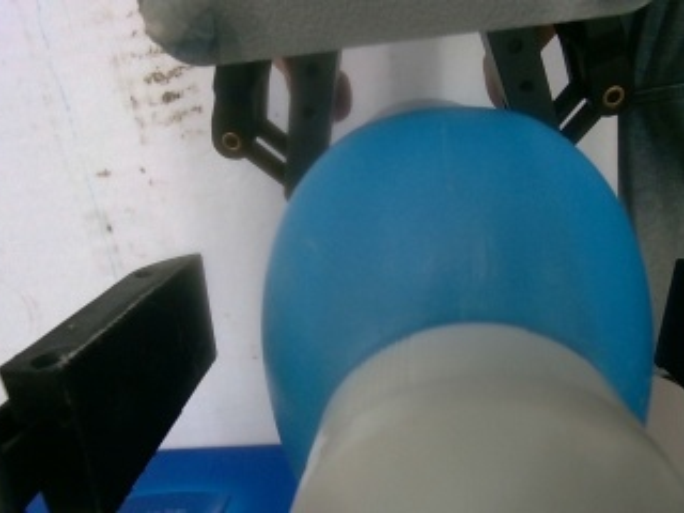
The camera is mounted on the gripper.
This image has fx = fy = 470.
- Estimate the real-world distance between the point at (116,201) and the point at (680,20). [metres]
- 0.396 metres
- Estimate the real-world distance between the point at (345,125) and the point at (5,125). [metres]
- 0.193 metres
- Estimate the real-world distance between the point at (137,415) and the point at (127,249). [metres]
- 0.235 metres
